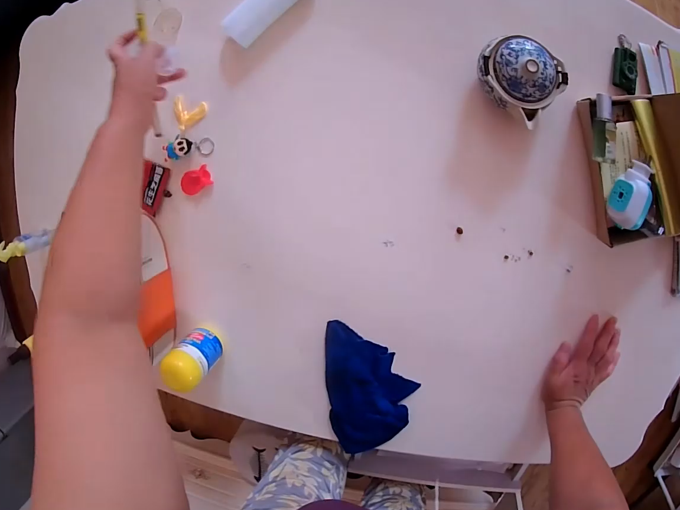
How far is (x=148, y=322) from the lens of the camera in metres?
0.47

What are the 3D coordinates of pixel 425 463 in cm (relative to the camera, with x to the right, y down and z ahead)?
(20.4, 47.5, 71.9)

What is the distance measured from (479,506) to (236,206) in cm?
128.5

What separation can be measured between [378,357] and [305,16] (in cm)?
45.9

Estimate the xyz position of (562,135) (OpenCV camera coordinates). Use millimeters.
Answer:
(268, -150, 360)

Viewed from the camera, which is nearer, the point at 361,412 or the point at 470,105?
the point at 470,105

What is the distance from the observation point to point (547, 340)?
0.44m

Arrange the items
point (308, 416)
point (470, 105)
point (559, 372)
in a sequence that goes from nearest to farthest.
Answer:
point (470, 105), point (559, 372), point (308, 416)

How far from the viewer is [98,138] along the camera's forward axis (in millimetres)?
269

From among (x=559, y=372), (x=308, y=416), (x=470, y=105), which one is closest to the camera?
(x=470, y=105)

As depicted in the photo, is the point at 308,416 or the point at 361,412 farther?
the point at 308,416

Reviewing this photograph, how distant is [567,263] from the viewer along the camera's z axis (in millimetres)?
404

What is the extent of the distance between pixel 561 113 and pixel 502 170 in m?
0.11

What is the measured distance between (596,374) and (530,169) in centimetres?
30.8

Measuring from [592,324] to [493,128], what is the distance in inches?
11.73

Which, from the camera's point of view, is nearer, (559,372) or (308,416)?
(559,372)

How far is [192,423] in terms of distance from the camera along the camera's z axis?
50.64 inches

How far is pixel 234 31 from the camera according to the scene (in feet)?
1.22

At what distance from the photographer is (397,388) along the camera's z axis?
49.2 centimetres

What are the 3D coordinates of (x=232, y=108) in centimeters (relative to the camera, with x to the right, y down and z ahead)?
(-13.5, -19.1, 42.5)

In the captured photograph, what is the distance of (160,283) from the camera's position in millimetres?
488

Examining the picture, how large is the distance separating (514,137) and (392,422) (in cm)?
42.0

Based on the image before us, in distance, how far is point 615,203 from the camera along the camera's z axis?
32.1cm
